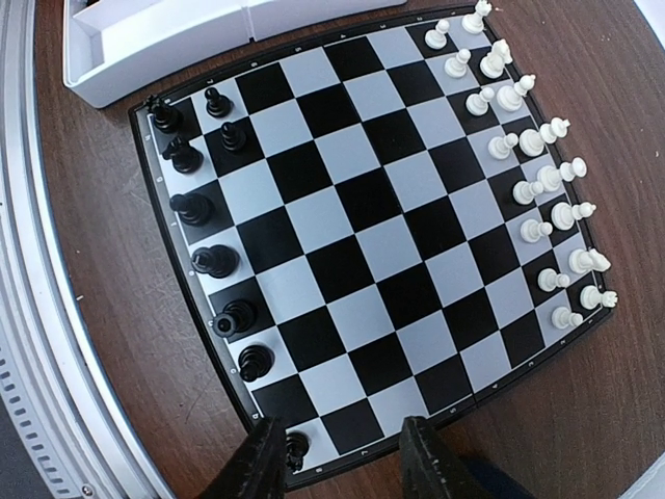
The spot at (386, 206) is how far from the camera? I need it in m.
About 0.210 m
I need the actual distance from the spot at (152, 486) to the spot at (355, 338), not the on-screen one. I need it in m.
About 0.199 m
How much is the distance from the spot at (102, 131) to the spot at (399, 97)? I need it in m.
About 0.217 m
